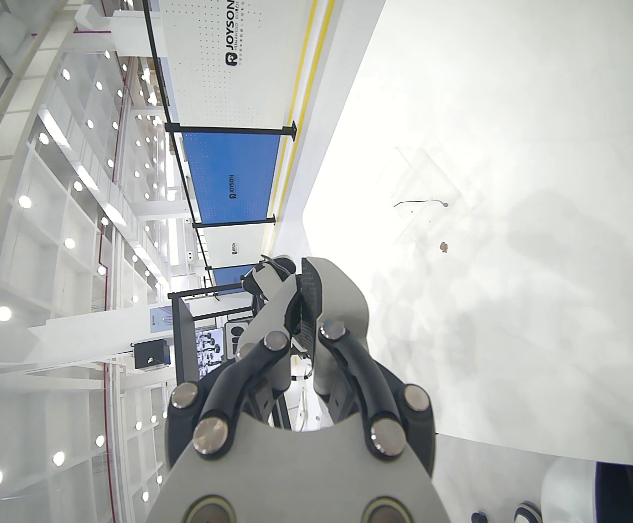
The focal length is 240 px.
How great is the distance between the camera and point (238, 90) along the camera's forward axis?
1.478 meters

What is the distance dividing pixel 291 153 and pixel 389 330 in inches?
82.13

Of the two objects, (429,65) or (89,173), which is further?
(89,173)

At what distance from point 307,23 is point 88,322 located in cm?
331.7

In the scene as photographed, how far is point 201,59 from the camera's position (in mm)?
1283

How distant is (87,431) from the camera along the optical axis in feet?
9.286

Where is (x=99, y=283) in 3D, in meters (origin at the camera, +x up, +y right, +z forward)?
(-0.352, -3.380, 3.569)

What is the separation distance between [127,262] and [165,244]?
835 millimetres

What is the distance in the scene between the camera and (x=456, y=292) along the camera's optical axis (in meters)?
0.309

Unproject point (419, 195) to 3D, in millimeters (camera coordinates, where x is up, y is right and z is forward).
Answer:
(94, 148, 345)

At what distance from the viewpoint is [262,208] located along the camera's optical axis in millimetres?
2791

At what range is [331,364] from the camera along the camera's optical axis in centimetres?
8.3

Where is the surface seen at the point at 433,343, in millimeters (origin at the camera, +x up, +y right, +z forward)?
(-123, 172, 357)

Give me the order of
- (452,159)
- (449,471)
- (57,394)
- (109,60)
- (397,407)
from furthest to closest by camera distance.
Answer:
(109,60) > (57,394) > (449,471) > (452,159) > (397,407)

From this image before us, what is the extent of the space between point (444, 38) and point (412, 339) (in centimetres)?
41.8

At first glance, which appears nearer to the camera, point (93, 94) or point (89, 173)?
point (89, 173)

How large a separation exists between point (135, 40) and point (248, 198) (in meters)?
3.432

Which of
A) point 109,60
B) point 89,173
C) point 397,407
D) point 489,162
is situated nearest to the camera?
point 397,407

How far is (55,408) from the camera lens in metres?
2.472

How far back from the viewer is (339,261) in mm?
623

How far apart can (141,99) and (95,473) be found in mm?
6494

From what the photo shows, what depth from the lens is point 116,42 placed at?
3189mm

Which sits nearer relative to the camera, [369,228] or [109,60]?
[369,228]
